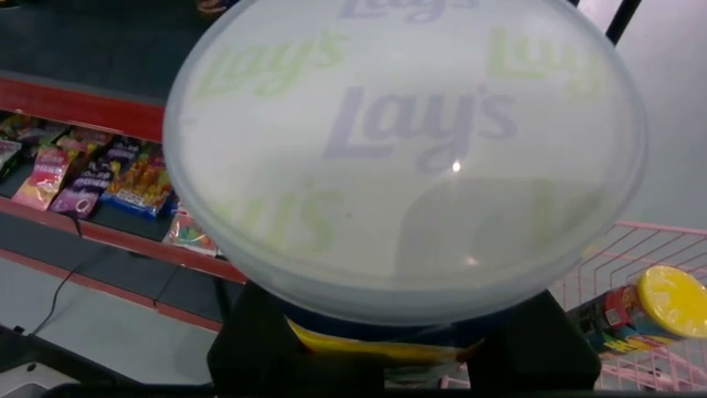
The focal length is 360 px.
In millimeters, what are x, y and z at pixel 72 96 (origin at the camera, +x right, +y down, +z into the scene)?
(-308, -115, 404)

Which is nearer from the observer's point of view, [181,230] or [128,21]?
[128,21]

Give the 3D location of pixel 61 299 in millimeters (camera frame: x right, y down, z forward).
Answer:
(-957, 329, 1208)

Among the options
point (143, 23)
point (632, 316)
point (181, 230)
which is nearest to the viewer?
point (632, 316)

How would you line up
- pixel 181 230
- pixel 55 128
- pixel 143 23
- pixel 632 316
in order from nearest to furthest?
1. pixel 632 316
2. pixel 143 23
3. pixel 181 230
4. pixel 55 128

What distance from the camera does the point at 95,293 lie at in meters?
1.209

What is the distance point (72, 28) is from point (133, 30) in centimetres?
9.5

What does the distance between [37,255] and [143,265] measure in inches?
15.69

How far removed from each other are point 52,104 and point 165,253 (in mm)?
423

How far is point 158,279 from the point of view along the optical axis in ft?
3.792

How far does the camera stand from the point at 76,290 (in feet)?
3.998

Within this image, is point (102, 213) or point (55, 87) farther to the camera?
point (102, 213)

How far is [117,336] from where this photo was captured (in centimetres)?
113.8

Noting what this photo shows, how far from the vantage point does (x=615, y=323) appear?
375 millimetres

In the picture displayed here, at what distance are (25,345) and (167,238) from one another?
0.397 metres

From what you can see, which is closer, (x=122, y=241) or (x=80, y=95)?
(x=80, y=95)

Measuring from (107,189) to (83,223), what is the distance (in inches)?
3.55

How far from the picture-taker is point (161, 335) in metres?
1.128

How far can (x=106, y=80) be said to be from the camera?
1.344 feet

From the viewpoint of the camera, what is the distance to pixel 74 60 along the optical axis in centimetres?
44.2

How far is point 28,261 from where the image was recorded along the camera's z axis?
4.123 ft

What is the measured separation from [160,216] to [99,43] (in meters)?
0.418

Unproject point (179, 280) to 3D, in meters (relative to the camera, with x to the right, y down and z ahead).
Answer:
(-0.535, 0.253, 1.145)
